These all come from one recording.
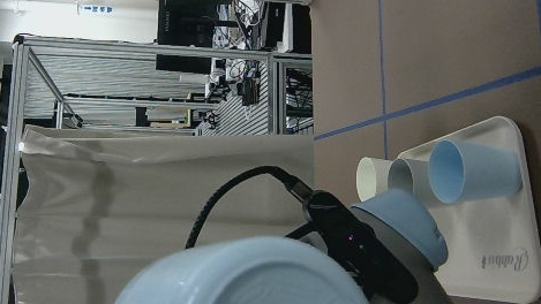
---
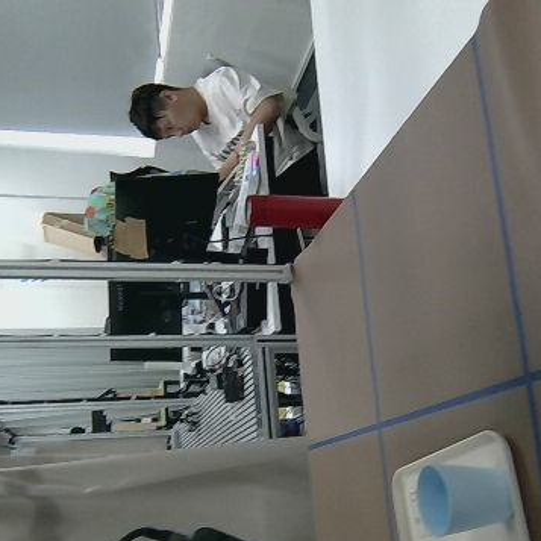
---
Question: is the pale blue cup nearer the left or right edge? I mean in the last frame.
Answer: Right.

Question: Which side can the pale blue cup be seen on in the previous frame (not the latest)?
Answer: Right.

